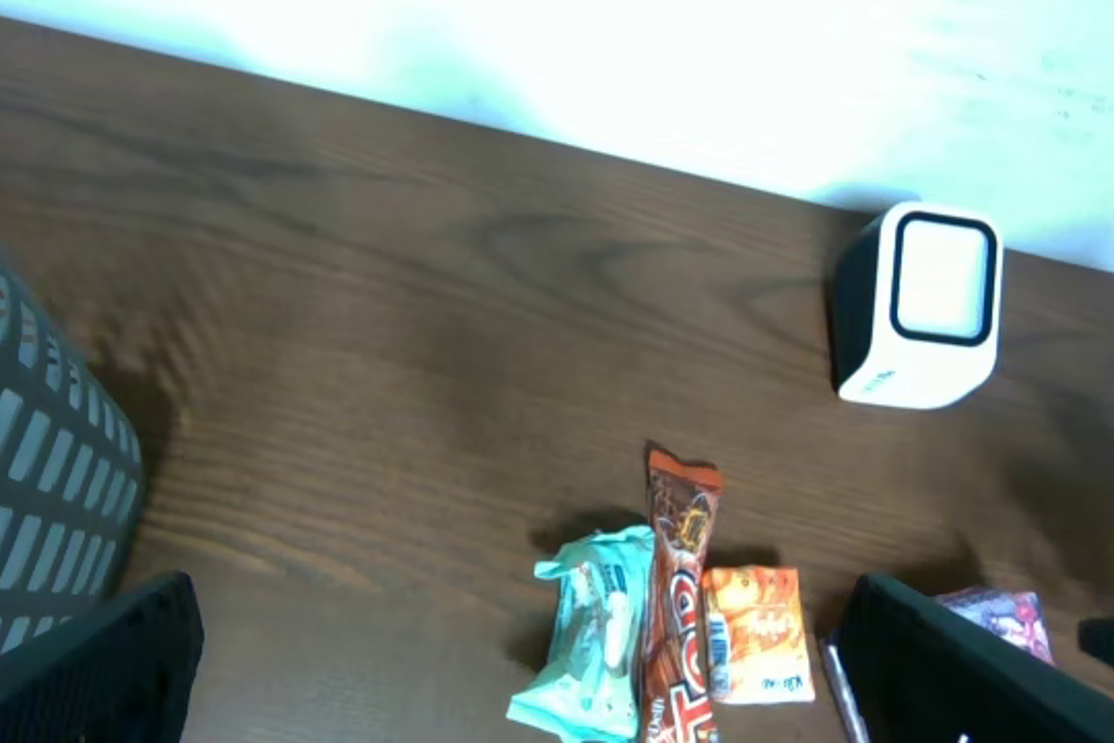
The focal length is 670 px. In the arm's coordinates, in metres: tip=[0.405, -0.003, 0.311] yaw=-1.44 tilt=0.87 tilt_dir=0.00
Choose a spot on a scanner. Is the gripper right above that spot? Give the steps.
Scanner: at (923, 306)
Going straight down, the gripper lands at: (430, 644)
Error right in the image ~ 0.301 m
Error up in the image ~ 0.203 m
Image right, in the arm's axes = (cos(yaw), sin(yaw)) = (cos(-1.44), sin(-1.44)) = (0.130, -0.991)
Image up, in the arm's axes = (-sin(yaw), cos(yaw)) = (0.991, 0.130)
Move = error right * image right + error up * image up = 0.301 * (0.130, -0.991) + 0.203 * (0.991, 0.130) = (0.240, -0.272) m
Target = tip + move = (0.405, -0.003) + (0.240, -0.272) = (0.645, -0.275) m
Distance to move = sqrt(0.240**2 + (-0.272)**2) = 0.363 m
Lined up (within 0.02 m)? 0.363 >= 0.02, so no
